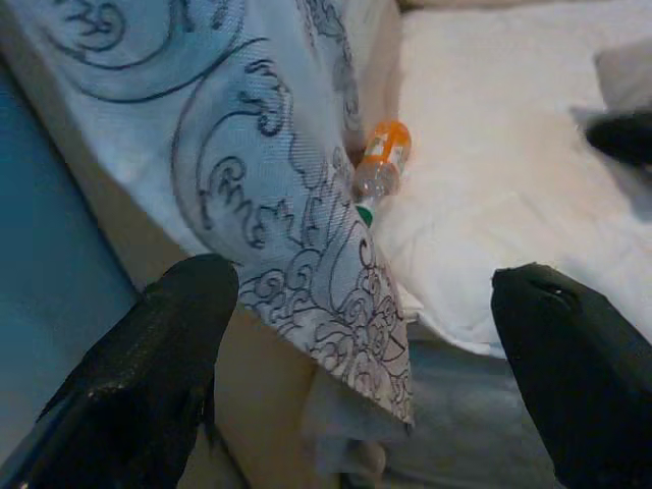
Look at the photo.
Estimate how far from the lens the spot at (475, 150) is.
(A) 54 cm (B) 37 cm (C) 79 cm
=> A
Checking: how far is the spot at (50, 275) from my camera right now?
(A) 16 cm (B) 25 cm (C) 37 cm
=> B
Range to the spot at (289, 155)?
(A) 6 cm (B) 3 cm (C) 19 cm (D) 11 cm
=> C
